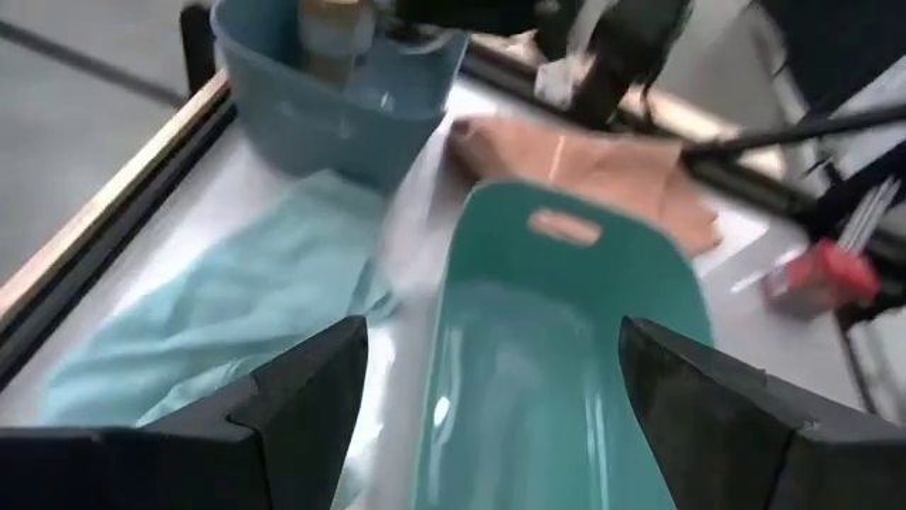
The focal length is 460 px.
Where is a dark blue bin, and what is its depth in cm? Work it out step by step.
Pixel: (357, 129)
Opposite edges: (229, 74), (442, 116)
Apparent span = √((442 − 229)² + (116 − 74)²) = 217 px
Real span ≈ 16.6 cm
Distance from the camera = focal length × real span ÷ apparent span = 460 × 16.6 ÷ 217 = 35.2 cm
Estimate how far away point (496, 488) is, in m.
0.323
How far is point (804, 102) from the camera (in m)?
2.803
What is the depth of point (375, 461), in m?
0.312
